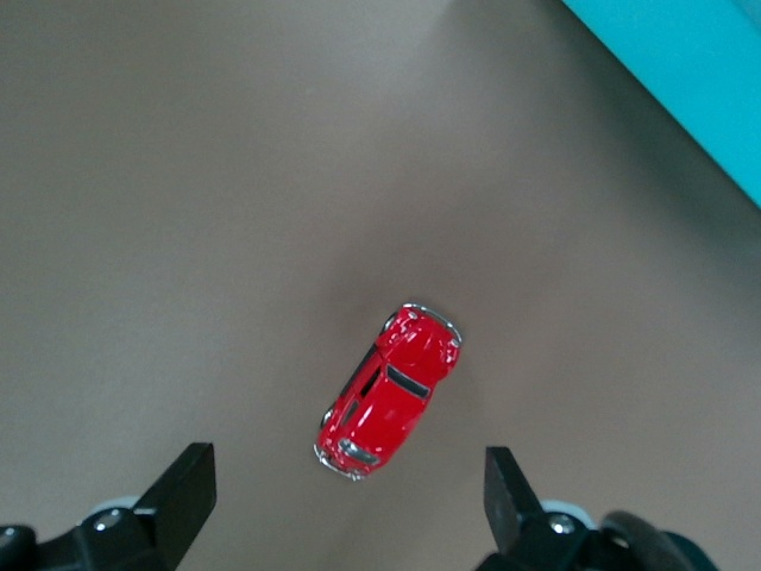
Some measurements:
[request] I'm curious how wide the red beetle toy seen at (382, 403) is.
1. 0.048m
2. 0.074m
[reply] 1.
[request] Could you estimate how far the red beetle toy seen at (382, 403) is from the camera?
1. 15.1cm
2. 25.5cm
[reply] 2.
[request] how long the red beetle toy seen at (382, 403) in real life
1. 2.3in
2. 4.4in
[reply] 2.
